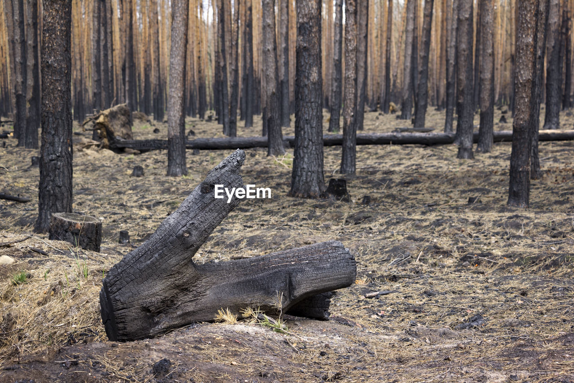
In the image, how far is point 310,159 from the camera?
318 inches

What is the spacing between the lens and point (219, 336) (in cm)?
291

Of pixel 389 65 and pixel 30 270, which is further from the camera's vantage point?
pixel 389 65

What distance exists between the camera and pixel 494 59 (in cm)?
2931

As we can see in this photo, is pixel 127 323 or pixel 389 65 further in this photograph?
pixel 389 65

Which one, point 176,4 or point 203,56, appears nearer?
point 176,4

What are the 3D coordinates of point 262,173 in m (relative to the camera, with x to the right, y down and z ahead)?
(-0.53, -0.38, 10.24)

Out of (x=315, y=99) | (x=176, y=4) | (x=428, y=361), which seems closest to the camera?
(x=428, y=361)

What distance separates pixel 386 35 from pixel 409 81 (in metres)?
4.32

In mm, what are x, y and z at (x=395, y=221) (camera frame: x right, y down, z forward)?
(1493, 408, 6602)

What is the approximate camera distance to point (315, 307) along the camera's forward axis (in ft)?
11.8

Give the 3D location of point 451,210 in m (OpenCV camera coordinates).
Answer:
(2.44, 0.28, 7.12)

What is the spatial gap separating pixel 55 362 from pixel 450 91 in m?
15.1

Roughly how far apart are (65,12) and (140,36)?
26.1m

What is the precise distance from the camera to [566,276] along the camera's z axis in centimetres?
458

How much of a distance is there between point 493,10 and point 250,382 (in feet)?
37.6

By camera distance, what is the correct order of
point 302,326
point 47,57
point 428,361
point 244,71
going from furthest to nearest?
point 244,71 > point 47,57 > point 302,326 > point 428,361

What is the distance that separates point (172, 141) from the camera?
1030 centimetres

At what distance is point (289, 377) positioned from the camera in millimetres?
2582

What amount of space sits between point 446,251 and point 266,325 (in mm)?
2942

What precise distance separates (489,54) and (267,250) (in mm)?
8149

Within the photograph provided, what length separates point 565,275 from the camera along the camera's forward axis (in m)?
4.61

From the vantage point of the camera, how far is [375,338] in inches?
134
